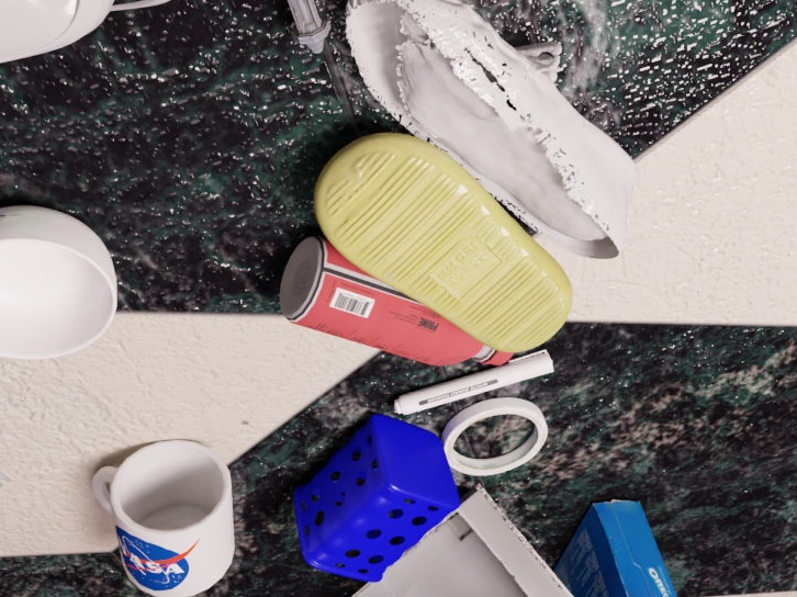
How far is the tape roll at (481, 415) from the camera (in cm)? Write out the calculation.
Edges: (440, 437), (547, 436)
True span across the view ≈ 9.3 cm
Span in pixels = √((547 - 440)² + (437 - 436)²) = 107 px
Focal length ≈ 1010 px
Depth = focal length × true span / span in pixels = 1010 × 9.3 / 107 = 87.8 cm
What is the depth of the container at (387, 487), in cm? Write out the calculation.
Edges: (308, 564), (438, 437)
True span across the view ≈ 15.2 cm
Span in pixels = √((438 - 308)² + (564 - 437)²) = 182 px
Depth = focal length × true span / span in pixels = 1010 × 15.2 / 182 = 84.4 cm
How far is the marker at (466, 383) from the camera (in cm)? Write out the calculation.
Edges: (392, 407), (552, 360)
True span across the view ≈ 13.5 cm
Span in pixels = √((552 - 392)² + (407 - 360)²) = 167 px
Depth = focal length × true span / span in pixels = 1010 × 13.5 / 167 = 81.6 cm
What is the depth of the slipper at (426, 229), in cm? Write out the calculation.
Edges: (330, 159), (563, 325)
True span across the view ≈ 18.7 cm
Span in pixels = √((563 - 330)² + (325 - 159)²) = 286 px
Depth = focal length × true span / span in pixels = 1010 × 18.7 / 286 = 66.0 cm
